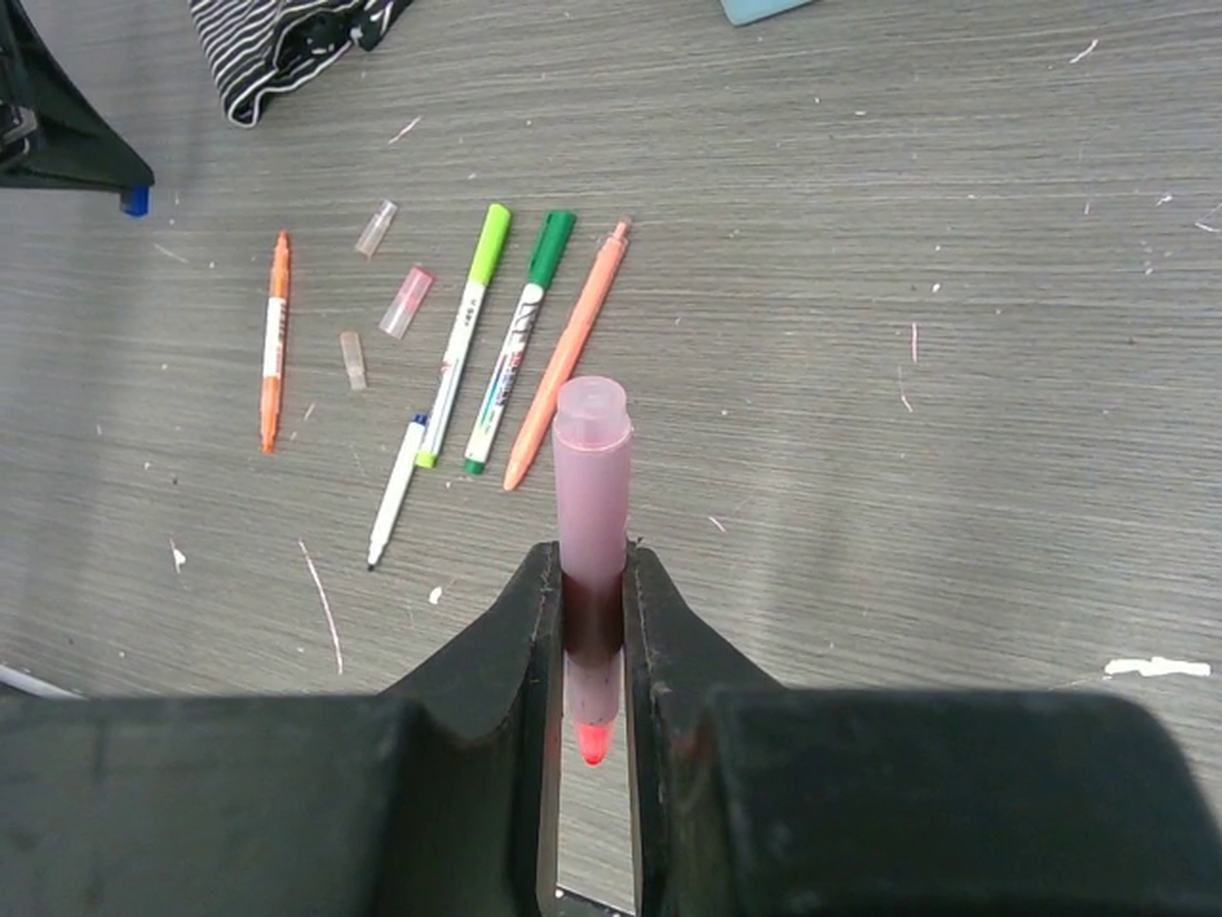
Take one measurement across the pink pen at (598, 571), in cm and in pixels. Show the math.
Actual size: about 1.0 cm
Endpoints: (562, 571), (623, 571)
Apparent size = 623 - 562 = 61 px
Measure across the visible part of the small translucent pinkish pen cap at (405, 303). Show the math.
Actual size: about 3.9 cm
Endpoints: (389, 332), (424, 271)
Apparent size = sqrt((424 - 389)^2 + (332 - 271)^2) = 70 px
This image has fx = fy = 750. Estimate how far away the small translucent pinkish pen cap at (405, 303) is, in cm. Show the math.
Distance from the camera = focal length * actual size / apparent size = 750 * 3.9 / 70 = 41.8 cm
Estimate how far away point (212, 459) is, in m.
0.46
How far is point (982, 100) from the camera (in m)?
0.32
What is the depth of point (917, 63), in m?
0.33
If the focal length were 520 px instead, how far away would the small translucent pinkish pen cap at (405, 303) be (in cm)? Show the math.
Distance from the camera = focal length * actual size / apparent size = 520 * 3.9 / 70 = 29.0 cm
